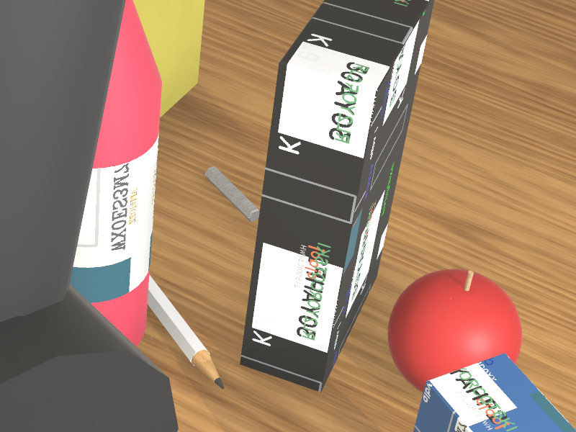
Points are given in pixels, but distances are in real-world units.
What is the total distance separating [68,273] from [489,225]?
0.421 m

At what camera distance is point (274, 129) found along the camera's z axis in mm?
550

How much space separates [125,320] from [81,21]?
0.330 meters

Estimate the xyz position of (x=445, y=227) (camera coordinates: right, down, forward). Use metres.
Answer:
(0.085, 0.006, 0.735)

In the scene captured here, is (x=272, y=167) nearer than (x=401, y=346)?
Yes

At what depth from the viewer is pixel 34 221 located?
32.6cm

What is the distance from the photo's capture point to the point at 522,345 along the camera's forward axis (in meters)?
0.669

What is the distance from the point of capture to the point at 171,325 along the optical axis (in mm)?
639

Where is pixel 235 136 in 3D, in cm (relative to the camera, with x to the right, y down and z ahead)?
(-3.0, -4.6, 77.8)

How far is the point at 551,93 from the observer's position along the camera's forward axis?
33.56 inches

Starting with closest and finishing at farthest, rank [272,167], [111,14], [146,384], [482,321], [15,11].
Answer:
[15,11] < [111,14] < [146,384] < [272,167] < [482,321]

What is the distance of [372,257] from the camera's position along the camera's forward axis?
0.657 m

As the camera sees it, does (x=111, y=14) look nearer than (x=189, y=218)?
Yes

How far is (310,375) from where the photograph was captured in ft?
2.045

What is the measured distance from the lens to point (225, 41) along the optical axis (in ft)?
2.810

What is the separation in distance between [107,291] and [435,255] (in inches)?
7.76

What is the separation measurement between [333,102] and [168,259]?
0.187m
